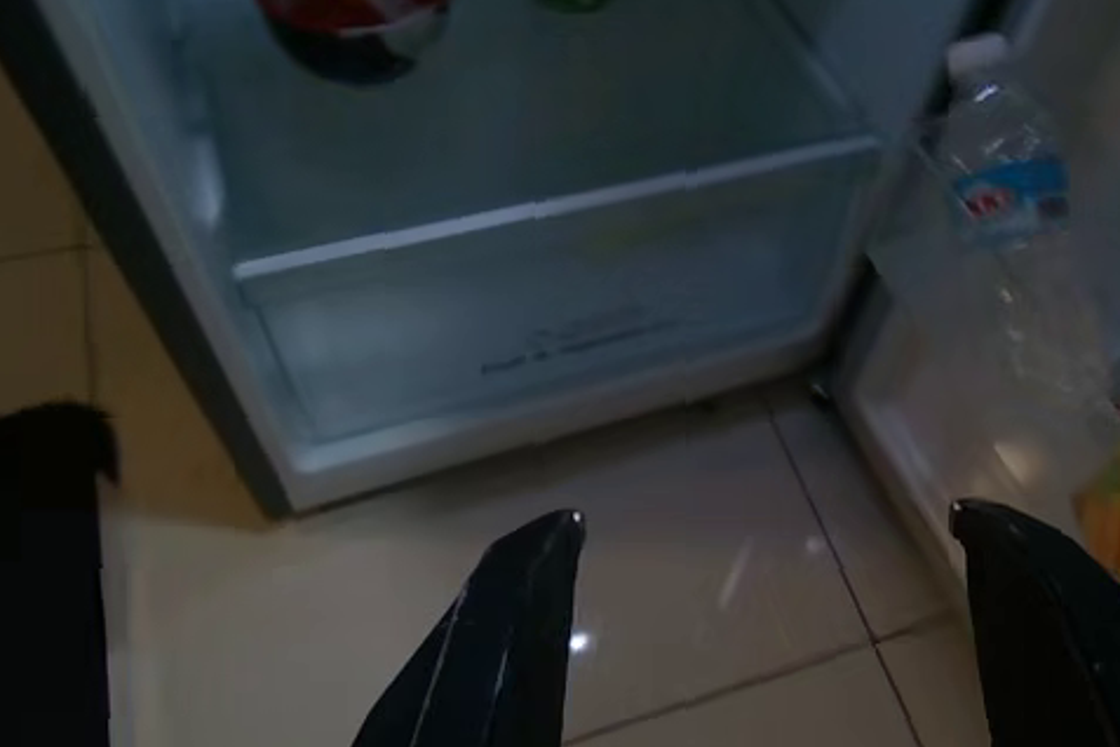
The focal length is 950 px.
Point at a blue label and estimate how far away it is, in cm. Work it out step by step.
Position in the image: (1017, 198)
Endpoints: (959, 212), (1067, 190)
Size in the image = √((1067 - 959)² + (212 - 190)²) = 110 px
Real size ≈ 4.8 cm
Depth = focal length · real size / size in the image = 950 · 4.8 / 110 = 41.5 cm
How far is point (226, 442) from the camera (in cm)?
57.2
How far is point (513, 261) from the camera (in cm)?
56.3
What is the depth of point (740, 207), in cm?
61.3
